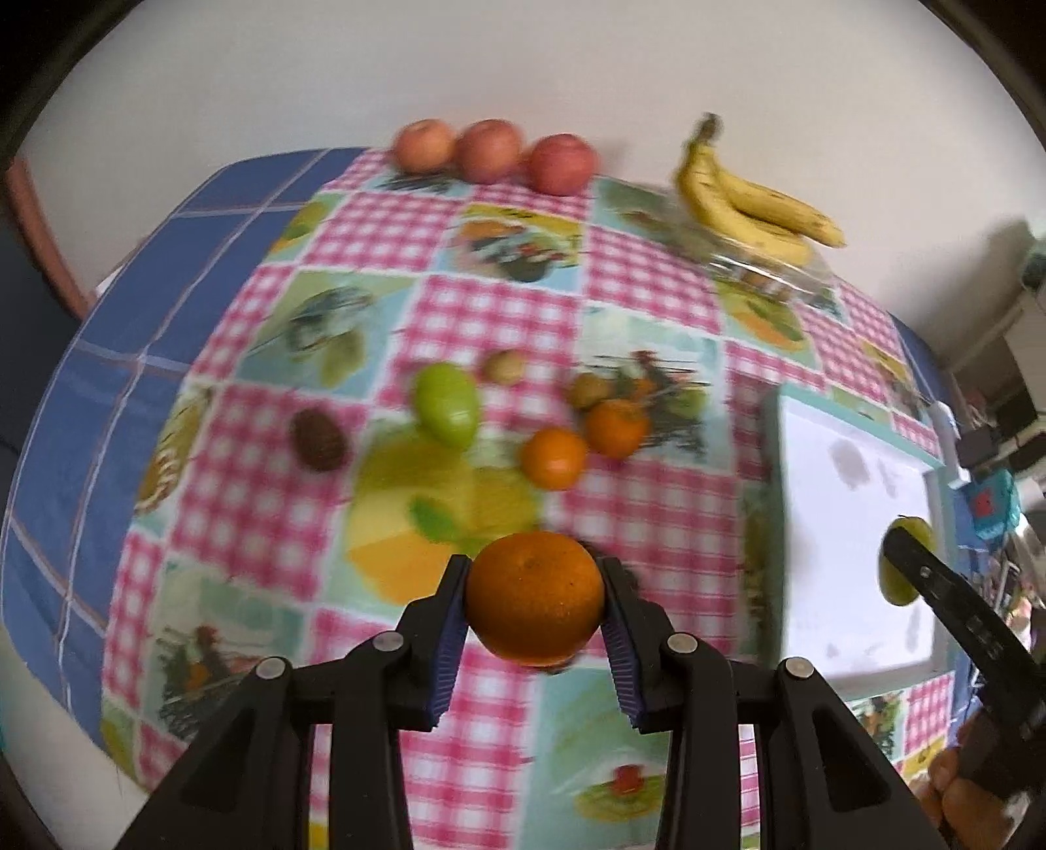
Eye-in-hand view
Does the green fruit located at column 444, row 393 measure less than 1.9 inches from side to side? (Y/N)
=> Y
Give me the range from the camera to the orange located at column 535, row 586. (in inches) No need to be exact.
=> Around 4 inches.
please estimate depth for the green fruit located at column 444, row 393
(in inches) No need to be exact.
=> The green fruit located at column 444, row 393 sits about 8 inches away.
